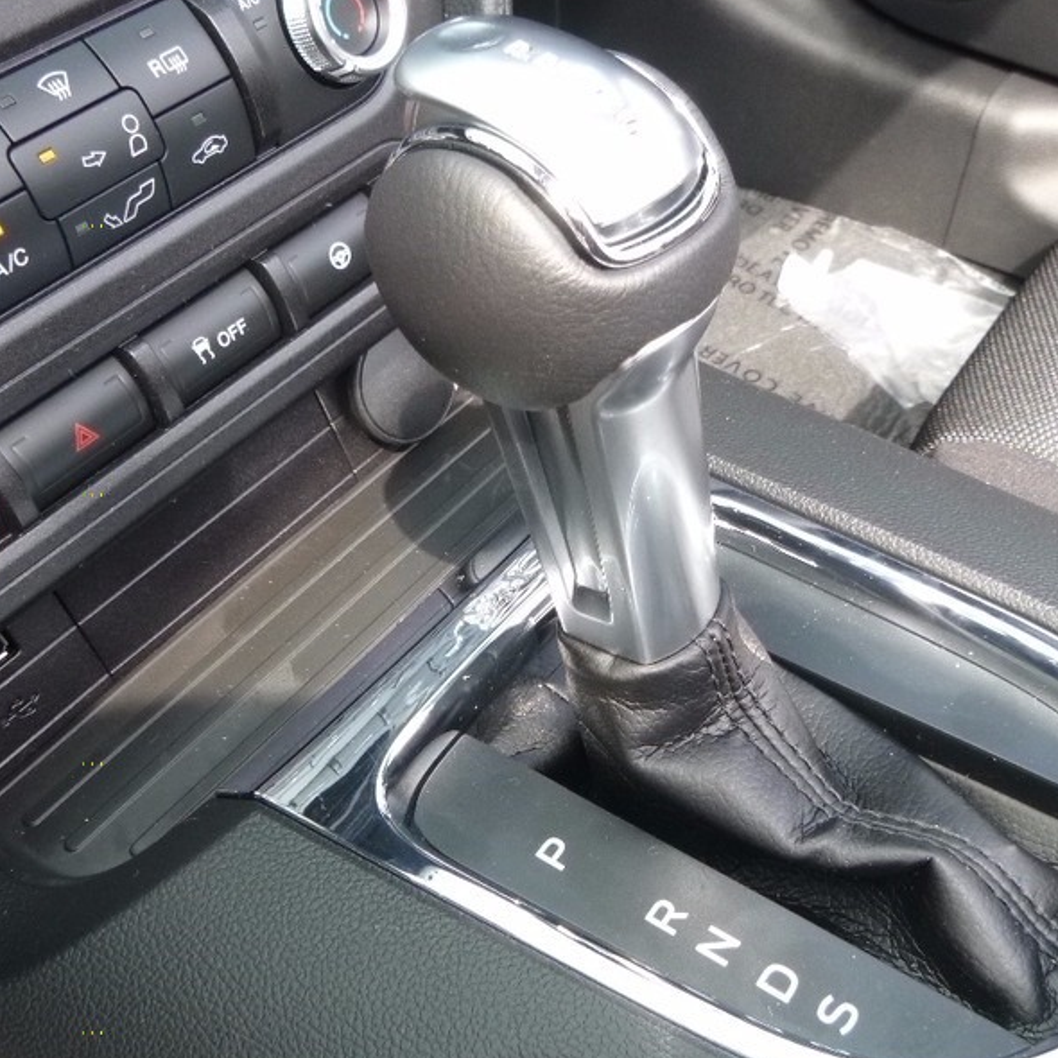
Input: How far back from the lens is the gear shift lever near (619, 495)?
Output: The camera is 16.0 inches from the gear shift lever near (619, 495).
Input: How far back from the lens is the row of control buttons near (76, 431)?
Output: The camera is 18.0 inches from the row of control buttons near (76, 431).
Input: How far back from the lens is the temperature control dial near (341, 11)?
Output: The camera is 19.1 inches from the temperature control dial near (341, 11).
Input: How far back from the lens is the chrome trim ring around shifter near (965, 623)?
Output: The camera is 19.6 inches from the chrome trim ring around shifter near (965, 623).
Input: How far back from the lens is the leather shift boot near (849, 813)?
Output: The camera is 18.5 inches from the leather shift boot near (849, 813).
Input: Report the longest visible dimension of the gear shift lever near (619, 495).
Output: I'd say 8.6 inches.
